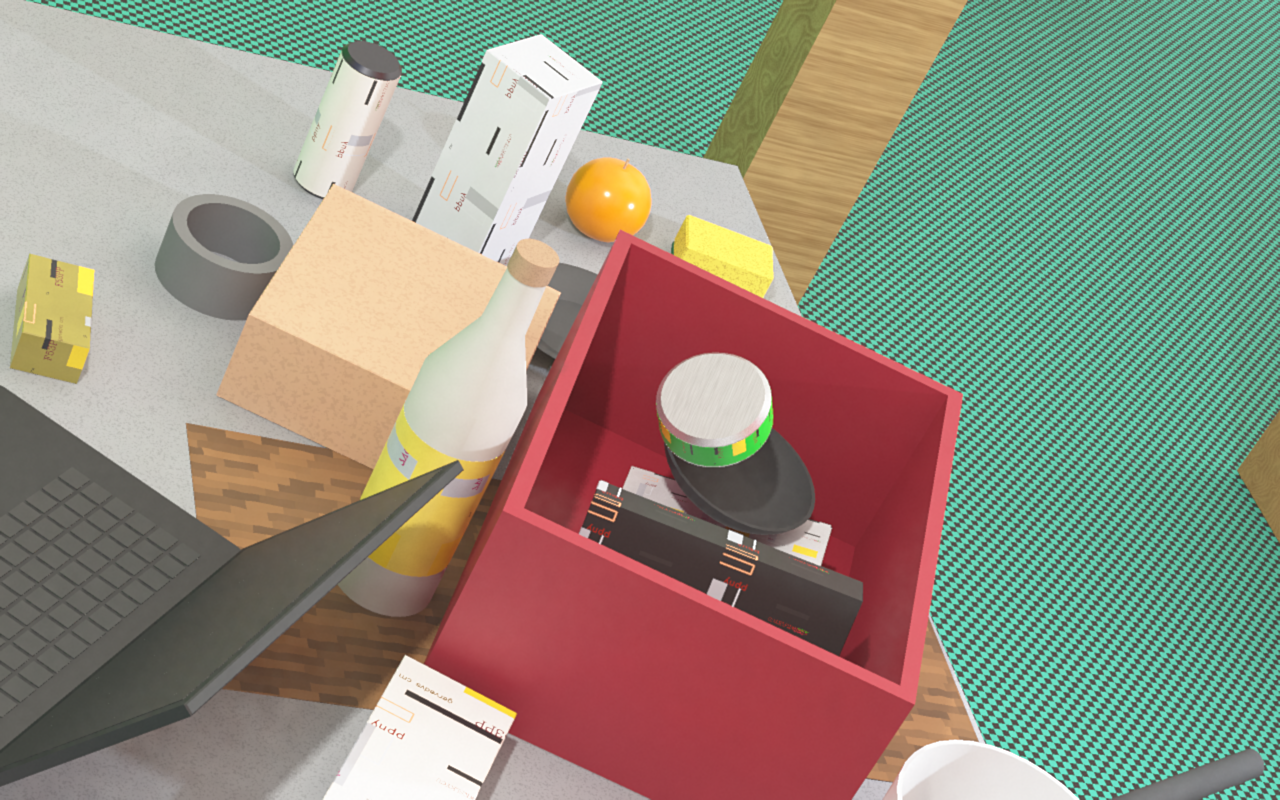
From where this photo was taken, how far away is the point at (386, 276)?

2.00 metres

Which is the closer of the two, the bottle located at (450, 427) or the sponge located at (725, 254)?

the bottle

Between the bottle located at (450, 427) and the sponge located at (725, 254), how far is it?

0.65 metres

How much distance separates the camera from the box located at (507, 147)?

2.12 metres

